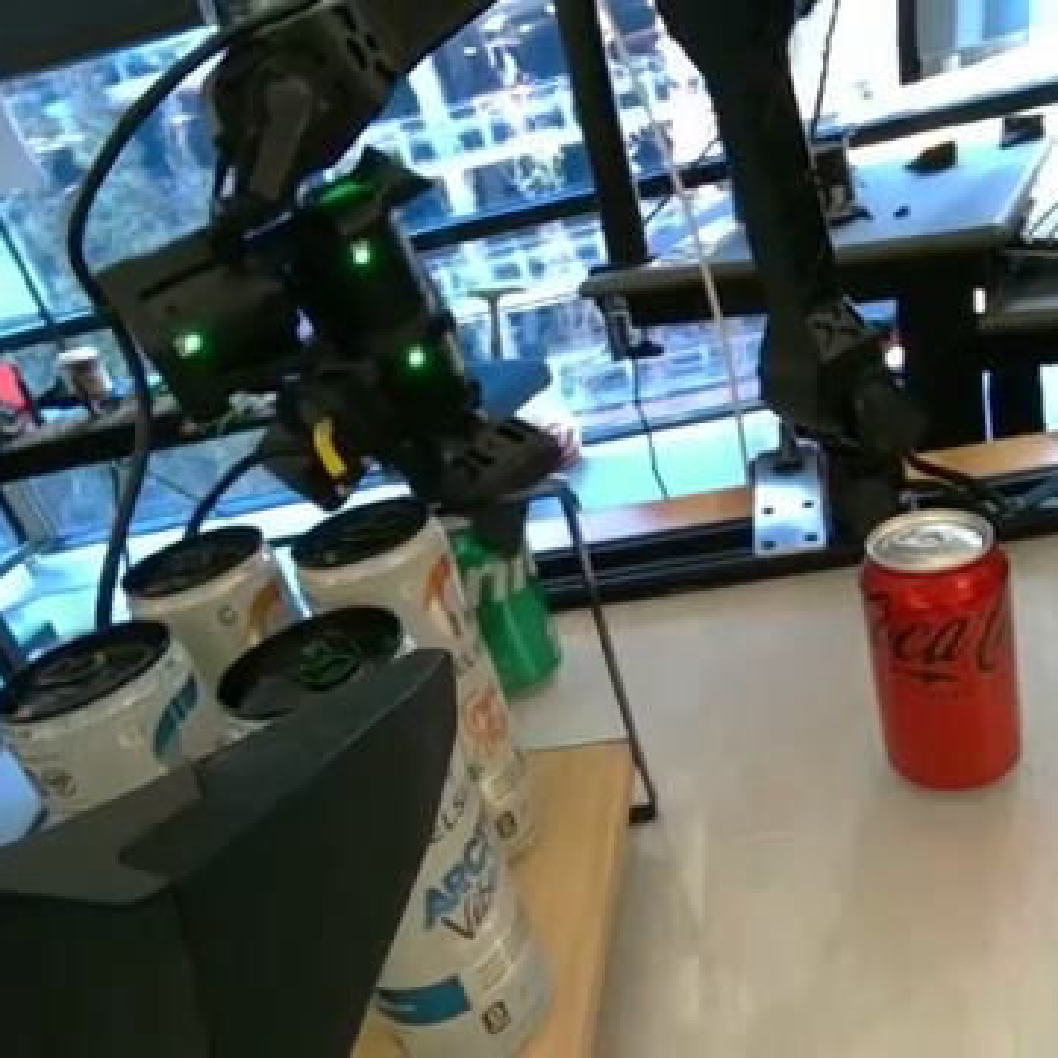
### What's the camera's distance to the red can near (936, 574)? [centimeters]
about 39.5 centimetres

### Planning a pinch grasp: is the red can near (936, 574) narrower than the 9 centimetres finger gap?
yes

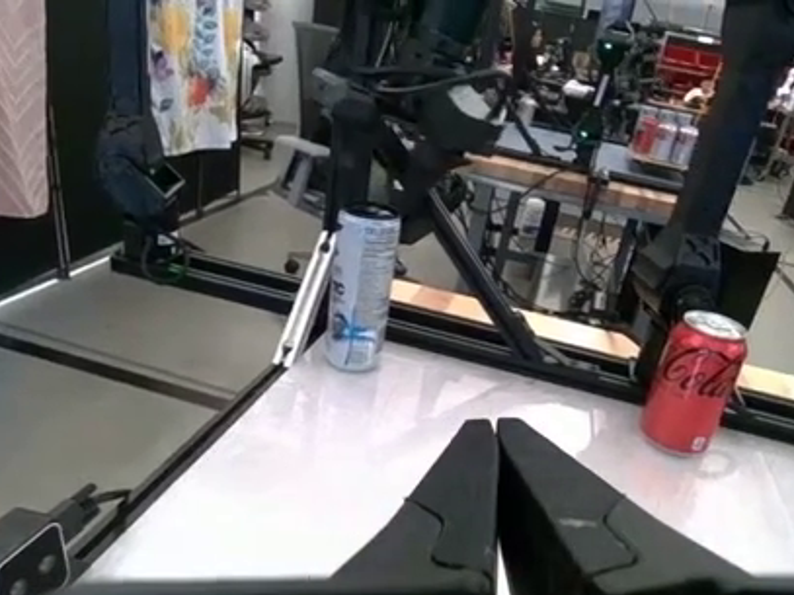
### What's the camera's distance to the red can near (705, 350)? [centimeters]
about 54.9 centimetres

